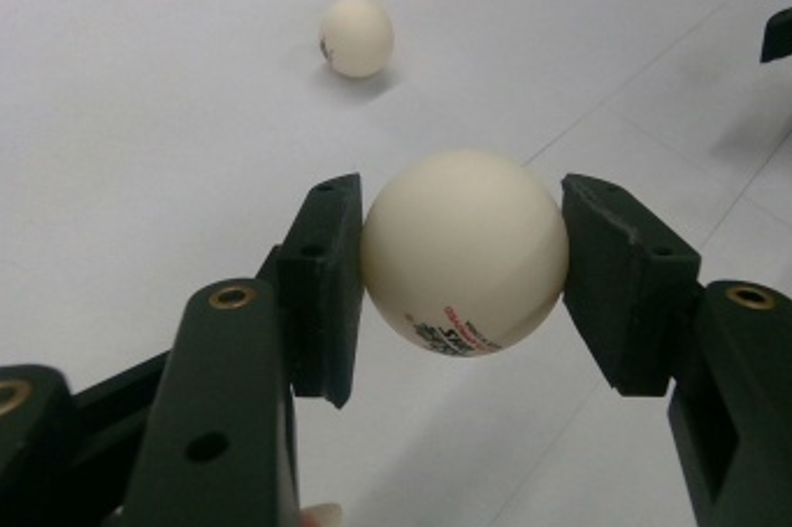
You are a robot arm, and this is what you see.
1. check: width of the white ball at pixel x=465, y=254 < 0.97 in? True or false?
False.
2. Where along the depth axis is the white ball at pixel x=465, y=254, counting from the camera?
Looks like 0.096 m.
